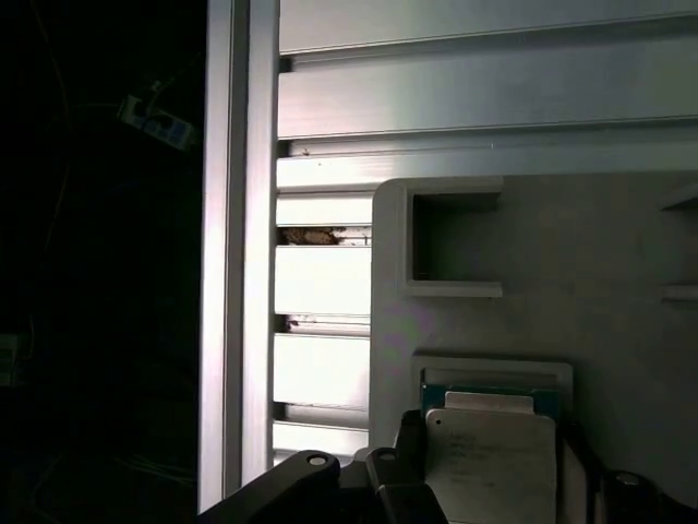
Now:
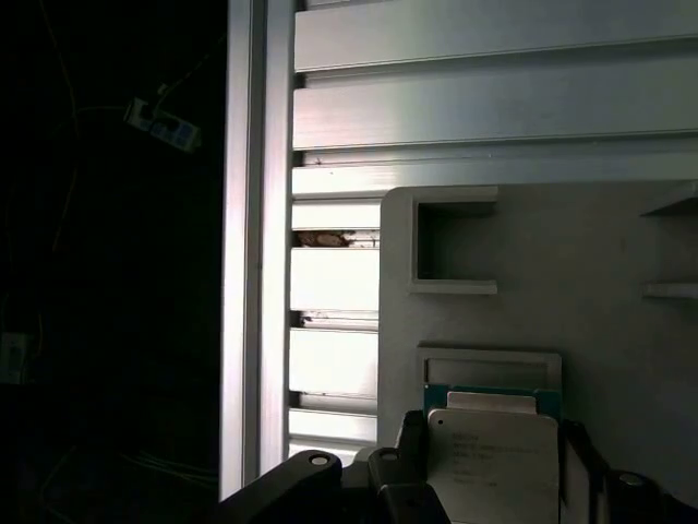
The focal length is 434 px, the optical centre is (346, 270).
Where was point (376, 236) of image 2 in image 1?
[368, 233]
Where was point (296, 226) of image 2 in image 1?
[281, 222]
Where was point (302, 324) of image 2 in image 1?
[288, 329]
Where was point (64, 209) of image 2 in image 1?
[56, 207]
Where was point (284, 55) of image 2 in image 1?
[268, 35]
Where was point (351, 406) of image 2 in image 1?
[340, 419]
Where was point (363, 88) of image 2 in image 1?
[354, 72]
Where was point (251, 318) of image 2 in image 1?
[232, 322]
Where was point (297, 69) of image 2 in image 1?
[282, 51]
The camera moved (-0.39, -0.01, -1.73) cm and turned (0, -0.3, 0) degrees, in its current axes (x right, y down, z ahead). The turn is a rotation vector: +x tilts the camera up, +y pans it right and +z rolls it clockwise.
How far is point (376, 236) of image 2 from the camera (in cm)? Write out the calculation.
Match in image 1: (368, 233)
Lens distortion: small
Without the rotation = (368, 233) rotated by (0, 0.3, 0) degrees = (370, 233)
Shift in x = 370 - 376 = -6 px, too small to triangulate
Depth: about 20.6 cm
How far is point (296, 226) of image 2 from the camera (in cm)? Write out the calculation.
Match in image 1: (281, 222)
Lens distortion: small
Without the rotation = (281, 222) rotated by (0, 0.3, 0) degrees = (283, 222)
Shift in x = 283 - 296 = -13 px
Pixels from centre = 283 - 346 = -63 px
Depth = (focal length * move right - pixels from centre * move ahead) / shift = (434 * (-0.39) - (-63) * (-1.73)) / (-13) = (-169.26 - 108.99) / (-13) = -278.25 / (-13) = 21.4 cm
